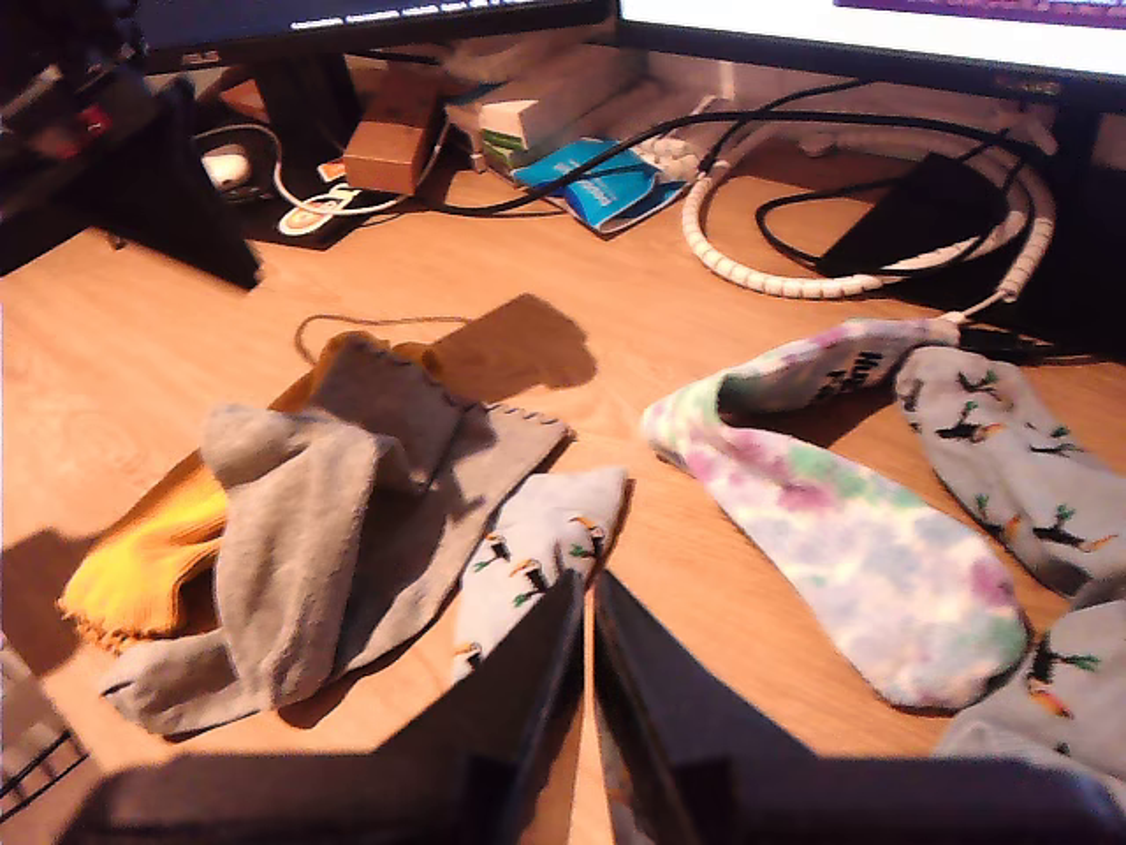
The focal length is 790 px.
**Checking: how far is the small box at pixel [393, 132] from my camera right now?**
64.1 cm

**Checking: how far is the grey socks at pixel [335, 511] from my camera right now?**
34.2 cm

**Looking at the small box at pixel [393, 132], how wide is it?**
6.5 cm

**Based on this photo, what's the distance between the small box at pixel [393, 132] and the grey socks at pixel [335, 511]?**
40.6 cm

